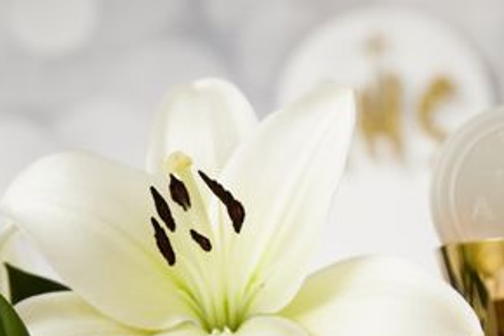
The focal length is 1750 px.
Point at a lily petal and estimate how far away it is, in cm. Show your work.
Position in the image: (287, 194)
Edges: (251, 312), (322, 86)
Apparent size = √((322 − 251)² + (312 − 86)²) = 237 px
Real size ≈ 9.1 cm
Depth = focal length × real size ÷ apparent size = 1750 × 9.1 ÷ 237 = 67.2 cm
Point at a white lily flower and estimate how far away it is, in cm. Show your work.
Position in the image: (212, 265)
Edges: (46, 258), (466, 303)
Apparent size = √((466 − 46)² + (303 − 258)²) = 422 px
Real size ≈ 16.1 cm
Depth = focal length × real size ÷ apparent size = 1750 × 16.1 ÷ 422 = 66.8 cm
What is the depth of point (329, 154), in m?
0.673
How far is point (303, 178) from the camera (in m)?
0.675
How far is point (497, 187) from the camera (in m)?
0.700
